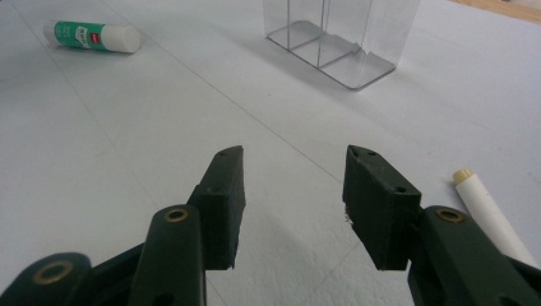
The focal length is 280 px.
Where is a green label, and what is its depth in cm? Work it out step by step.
Location: (78, 35)
Opposite edges: (80, 48), (82, 23)
Size in pixels = √((82 − 80)² + (48 − 23)²) = 25 px
True size ≈ 2.4 cm
Distance from the camera = focal length × true size / size in pixels = 280 × 2.4 / 25 = 26.9 cm
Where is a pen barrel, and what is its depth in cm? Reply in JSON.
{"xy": [481, 207], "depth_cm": 14.5}
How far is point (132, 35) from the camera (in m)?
0.276
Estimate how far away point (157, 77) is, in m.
0.252
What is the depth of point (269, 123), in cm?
20.7
